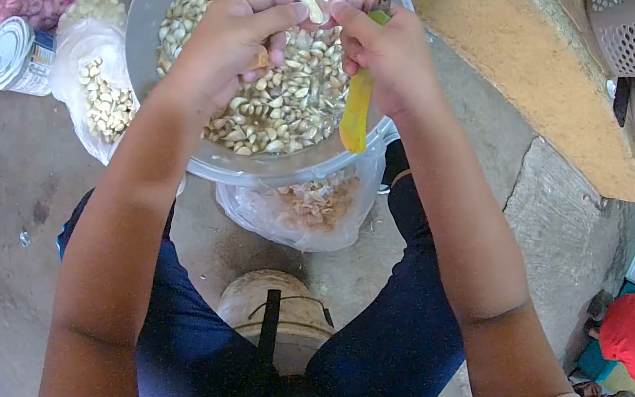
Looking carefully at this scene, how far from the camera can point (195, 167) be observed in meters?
0.492

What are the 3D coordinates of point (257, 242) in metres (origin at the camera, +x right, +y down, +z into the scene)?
(-0.150, 0.111, 0.757)

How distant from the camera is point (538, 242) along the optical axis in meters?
0.966

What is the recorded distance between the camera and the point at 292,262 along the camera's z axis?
78.6 cm

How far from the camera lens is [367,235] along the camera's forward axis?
81.5 centimetres

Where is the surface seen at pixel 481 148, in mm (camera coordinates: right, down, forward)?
(519, -149, 861)

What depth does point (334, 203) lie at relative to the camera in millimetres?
611

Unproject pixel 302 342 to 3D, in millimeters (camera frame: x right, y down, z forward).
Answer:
(-23, 232, 455)

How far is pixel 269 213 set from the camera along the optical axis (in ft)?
2.069

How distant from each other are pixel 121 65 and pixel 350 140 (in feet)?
1.757

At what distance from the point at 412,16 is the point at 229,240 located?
66.7 centimetres

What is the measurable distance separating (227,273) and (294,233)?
0.265 meters

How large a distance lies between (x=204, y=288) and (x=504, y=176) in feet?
3.250

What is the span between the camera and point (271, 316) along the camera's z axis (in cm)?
46.9

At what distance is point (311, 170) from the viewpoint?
1.757ft

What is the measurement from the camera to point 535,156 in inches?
36.51
